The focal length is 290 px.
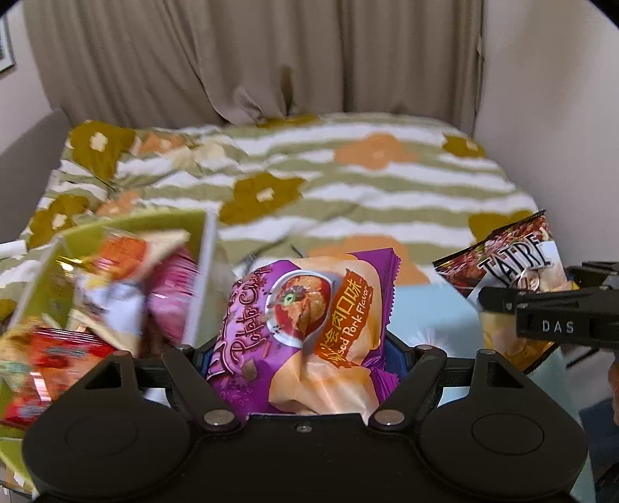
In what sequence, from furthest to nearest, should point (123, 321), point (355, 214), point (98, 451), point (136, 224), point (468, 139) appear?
point (468, 139) > point (355, 214) > point (136, 224) > point (123, 321) > point (98, 451)

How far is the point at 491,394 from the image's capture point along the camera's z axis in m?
0.061

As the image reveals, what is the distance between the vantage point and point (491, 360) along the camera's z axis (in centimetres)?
8.1

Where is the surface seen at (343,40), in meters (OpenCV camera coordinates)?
(0.171, -0.980, 0.944)

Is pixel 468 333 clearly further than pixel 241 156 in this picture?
No

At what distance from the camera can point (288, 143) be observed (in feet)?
3.108

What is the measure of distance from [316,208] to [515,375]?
0.665m

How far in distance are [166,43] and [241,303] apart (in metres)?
1.363

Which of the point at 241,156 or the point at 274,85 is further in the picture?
the point at 274,85

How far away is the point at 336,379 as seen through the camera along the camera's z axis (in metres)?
0.096

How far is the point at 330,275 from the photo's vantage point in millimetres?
117

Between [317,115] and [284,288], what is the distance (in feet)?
3.972

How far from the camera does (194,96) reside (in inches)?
43.30

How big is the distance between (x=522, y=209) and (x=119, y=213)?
124.9cm

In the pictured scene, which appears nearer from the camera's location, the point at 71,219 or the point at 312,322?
the point at 312,322

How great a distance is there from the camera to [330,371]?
3.85 inches

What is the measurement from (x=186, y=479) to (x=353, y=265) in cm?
10.5

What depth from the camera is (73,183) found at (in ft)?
2.788

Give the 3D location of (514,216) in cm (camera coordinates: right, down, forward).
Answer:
(58.1, -14.6, 63.0)

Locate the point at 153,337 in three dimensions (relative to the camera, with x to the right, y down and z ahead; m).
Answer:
(-0.136, 0.062, 0.229)

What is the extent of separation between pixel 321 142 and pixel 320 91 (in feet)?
1.259

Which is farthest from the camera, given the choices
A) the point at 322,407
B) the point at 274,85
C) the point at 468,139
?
the point at 274,85

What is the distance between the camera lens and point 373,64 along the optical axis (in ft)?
3.309
